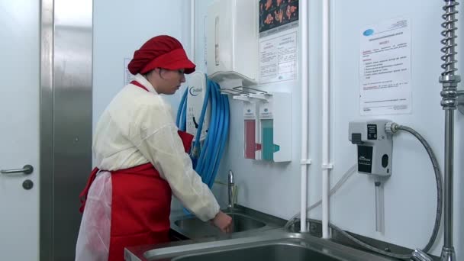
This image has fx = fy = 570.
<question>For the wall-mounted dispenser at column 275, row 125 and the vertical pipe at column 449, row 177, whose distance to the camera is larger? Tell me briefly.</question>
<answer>I'd go with the wall-mounted dispenser.</answer>
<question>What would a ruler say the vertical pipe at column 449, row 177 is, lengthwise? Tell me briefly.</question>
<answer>0.45 meters, roughly.</answer>
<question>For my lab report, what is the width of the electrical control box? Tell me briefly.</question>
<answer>Close to 0.14 meters.</answer>
